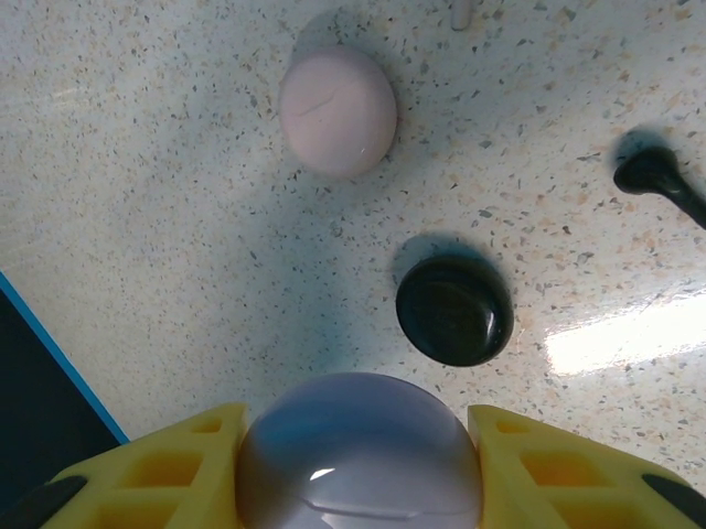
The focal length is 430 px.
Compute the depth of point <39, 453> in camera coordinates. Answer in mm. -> 516 millimetres.
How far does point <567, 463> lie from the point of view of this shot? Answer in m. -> 0.070 metres.
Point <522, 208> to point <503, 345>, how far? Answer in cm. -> 5.4 centimetres.
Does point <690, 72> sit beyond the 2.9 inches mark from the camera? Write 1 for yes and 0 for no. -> 1
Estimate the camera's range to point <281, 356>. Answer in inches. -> 10.9 inches.
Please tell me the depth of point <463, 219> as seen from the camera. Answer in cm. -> 17.2 centimetres.
